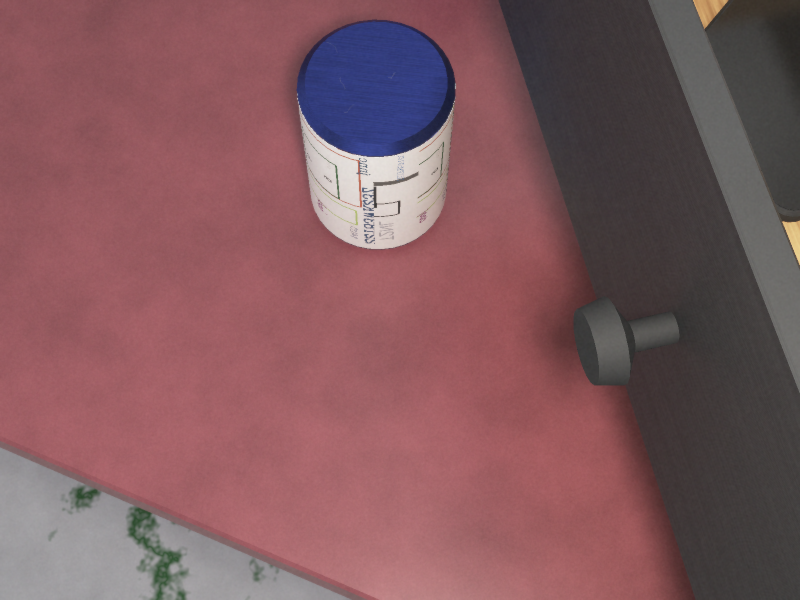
how far apart the spot at (482,27) and the can at (377,131)
[1] 12 centimetres
[2] 8 centimetres
[3] 18 centimetres
[3] 18 centimetres
Give me the depth of the spot at (482,27).
[1] 118 centimetres
[2] 69 centimetres
[2] 69 centimetres
Say the depth of the can at (377,131).
[1] 18 centimetres
[2] 53 centimetres
[3] 31 centimetres
[4] 11 centimetres
[2] 53 centimetres
From where the camera sits, does the spot at (457,134) lie nearer than the spot at (603,195)?
[1] No
[2] Yes
[1] No
How far does the spot at (678,508) lie from the point of view of this shot?
[1] 70 centimetres
[2] 124 centimetres
[3] 40 centimetres
[4] 23 centimetres
[3] 40 centimetres
